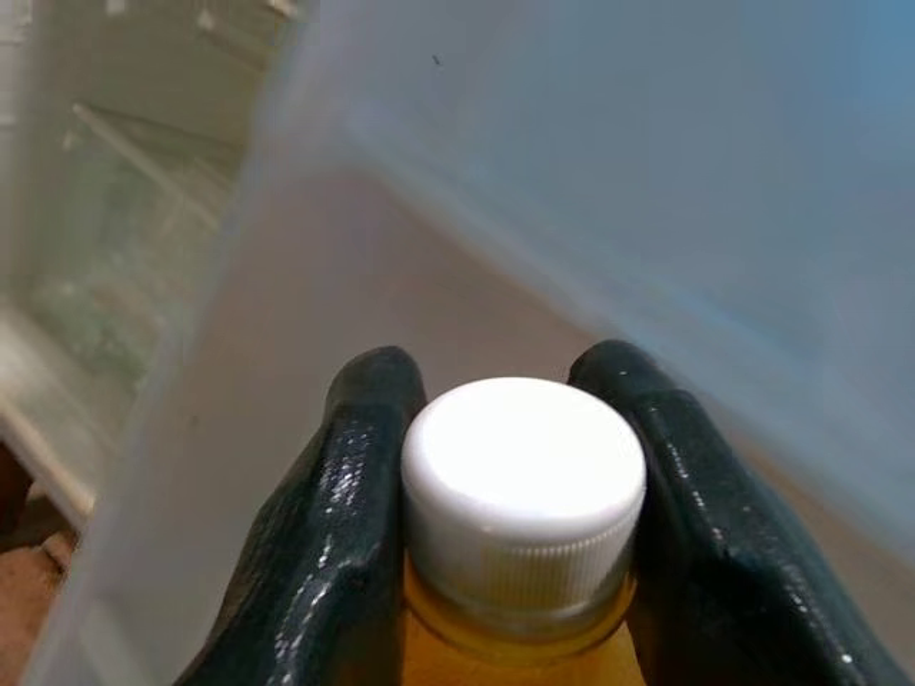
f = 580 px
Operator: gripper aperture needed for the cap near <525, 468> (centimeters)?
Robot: 2.5
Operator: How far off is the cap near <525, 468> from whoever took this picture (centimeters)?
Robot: 6.3
